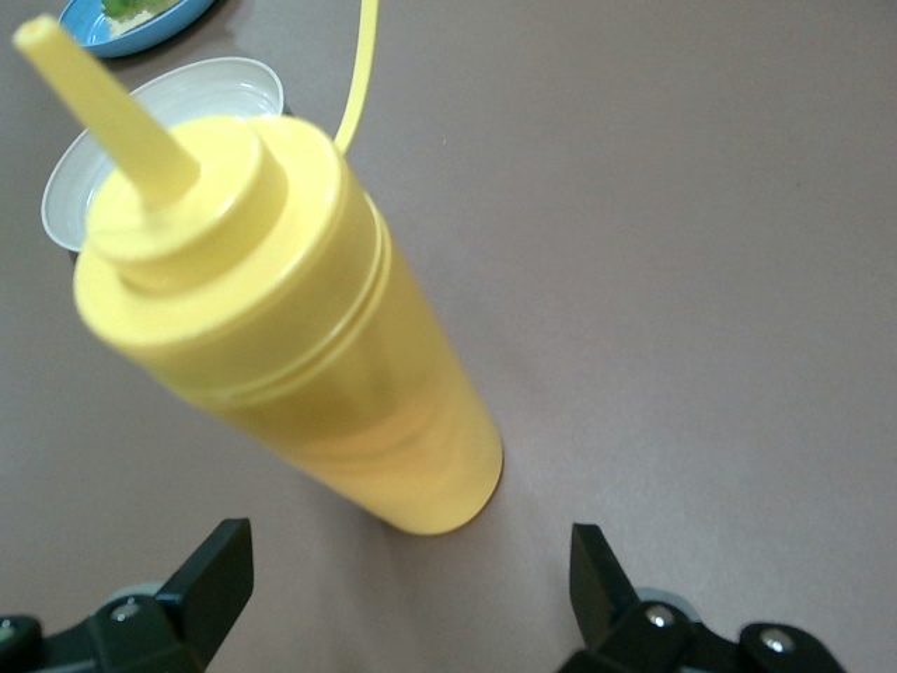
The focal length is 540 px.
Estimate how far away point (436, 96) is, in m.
0.376
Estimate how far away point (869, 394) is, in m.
0.209
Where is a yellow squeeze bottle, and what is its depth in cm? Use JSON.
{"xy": [241, 267], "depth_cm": 9.6}
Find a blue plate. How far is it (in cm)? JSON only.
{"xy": [104, 45], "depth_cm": 52.0}
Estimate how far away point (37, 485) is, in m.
0.300
